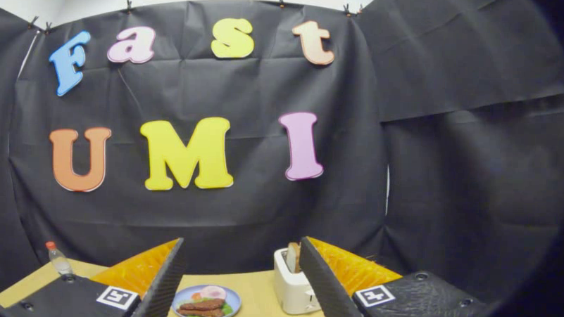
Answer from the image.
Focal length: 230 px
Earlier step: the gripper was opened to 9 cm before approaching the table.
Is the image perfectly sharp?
No, it looks a bit soft and grainy, though the main objects are still clear.

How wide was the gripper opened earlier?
It was opened to 9 cm.

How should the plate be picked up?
Keep it level, gripping the rim.

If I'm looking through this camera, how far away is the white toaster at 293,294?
About 44.0 cm

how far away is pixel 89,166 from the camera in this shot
About 65.6 cm

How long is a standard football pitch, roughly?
A standard football pitch is roughly 105 metres long.

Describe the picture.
A gripper with two orange-and-black fingers faces a yellow table holding a plate of food, a white toaster and a bottle, in front of a black curtain with colourful letters.

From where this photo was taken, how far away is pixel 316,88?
About 95.3 cm

